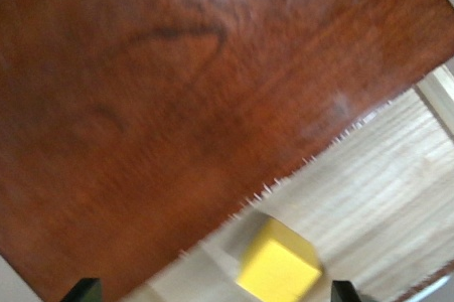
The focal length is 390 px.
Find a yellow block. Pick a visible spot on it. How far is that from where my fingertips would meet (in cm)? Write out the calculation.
Where the fingertips would meet: at (216, 300), depth ≈ 16.4 cm
Yellow block: at (281, 264), depth ≈ 30.7 cm
Forward = object depth - fingertip depth = 30.7 - 16.4 = 14.3 cm
Right of the fingertips ≈ 4.2 cm
Down from the fingertips ≈ 2.5 cm
Distance = √(forward² + right² + down²) = √(14.3² + 4.2² + 2.5²) = 15.1 cm
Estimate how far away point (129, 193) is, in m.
0.265
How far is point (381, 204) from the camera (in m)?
0.343
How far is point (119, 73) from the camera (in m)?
0.251
